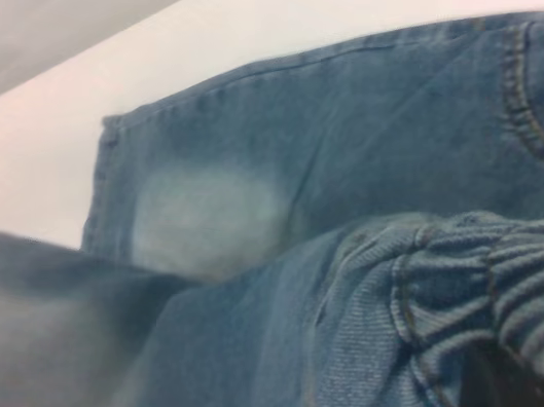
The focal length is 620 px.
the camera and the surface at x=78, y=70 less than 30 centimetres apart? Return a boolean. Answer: false
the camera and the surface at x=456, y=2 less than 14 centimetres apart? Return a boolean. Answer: false
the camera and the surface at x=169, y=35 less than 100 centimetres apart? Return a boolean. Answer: true
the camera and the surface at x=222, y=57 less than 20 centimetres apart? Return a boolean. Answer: false
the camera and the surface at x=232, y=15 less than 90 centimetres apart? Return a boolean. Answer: true
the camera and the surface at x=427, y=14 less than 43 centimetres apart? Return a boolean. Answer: true
